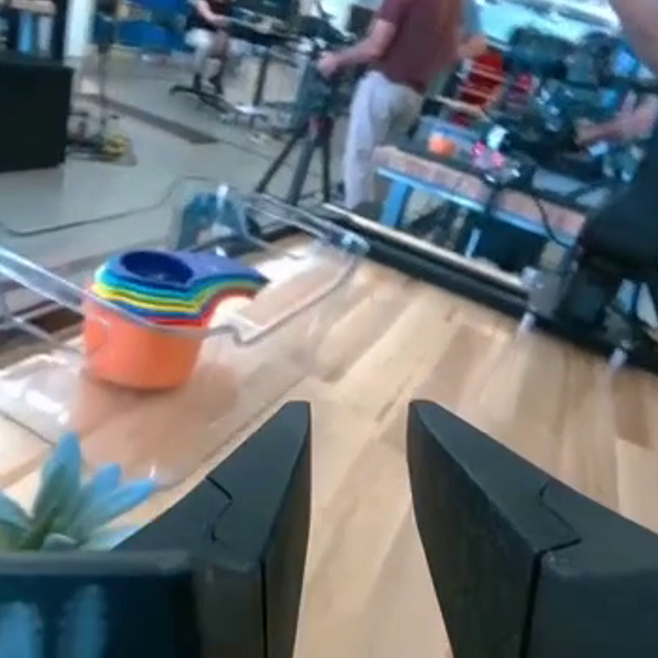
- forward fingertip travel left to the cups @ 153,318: 252 mm.
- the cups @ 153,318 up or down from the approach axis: Down.
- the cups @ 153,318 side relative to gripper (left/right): Left.
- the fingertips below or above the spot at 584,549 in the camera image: Above.
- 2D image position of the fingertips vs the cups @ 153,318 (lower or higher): Lower.
